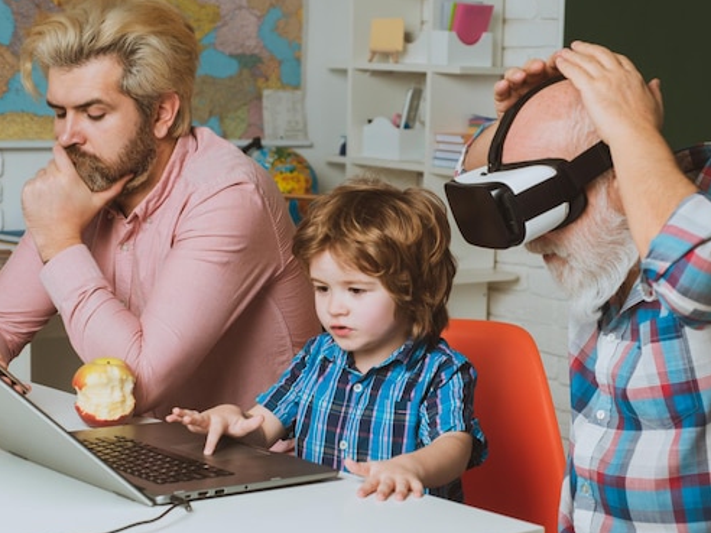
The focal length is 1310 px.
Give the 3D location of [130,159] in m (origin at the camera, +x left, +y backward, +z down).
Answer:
(0.37, -2.18, -0.18)

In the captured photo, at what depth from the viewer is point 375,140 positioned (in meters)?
4.18

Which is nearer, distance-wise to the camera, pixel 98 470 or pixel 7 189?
pixel 98 470

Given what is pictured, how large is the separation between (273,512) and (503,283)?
8.80 feet

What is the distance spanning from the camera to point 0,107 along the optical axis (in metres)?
3.83

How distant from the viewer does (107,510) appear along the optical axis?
139 centimetres

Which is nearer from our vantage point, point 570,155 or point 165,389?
point 570,155

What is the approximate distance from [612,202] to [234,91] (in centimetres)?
301

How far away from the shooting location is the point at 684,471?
4.28ft

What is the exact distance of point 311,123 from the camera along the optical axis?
14.5 feet

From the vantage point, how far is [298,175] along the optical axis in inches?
161

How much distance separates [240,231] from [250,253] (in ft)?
0.14

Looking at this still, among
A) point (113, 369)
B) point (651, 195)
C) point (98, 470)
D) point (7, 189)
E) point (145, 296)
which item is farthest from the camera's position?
point (7, 189)

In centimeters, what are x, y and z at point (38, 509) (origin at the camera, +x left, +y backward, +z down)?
(34, -140, 26)

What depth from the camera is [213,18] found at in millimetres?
4157

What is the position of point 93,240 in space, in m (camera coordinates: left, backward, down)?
(0.46, -2.28, -0.05)

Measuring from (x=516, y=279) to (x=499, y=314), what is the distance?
14 centimetres

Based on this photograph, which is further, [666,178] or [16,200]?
[16,200]

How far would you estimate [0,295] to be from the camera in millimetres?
2313

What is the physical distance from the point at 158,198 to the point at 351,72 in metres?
2.09

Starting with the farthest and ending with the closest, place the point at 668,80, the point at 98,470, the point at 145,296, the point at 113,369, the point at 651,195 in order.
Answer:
1. the point at 668,80
2. the point at 145,296
3. the point at 113,369
4. the point at 98,470
5. the point at 651,195

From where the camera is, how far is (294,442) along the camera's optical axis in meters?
1.98

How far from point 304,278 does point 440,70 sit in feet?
5.64
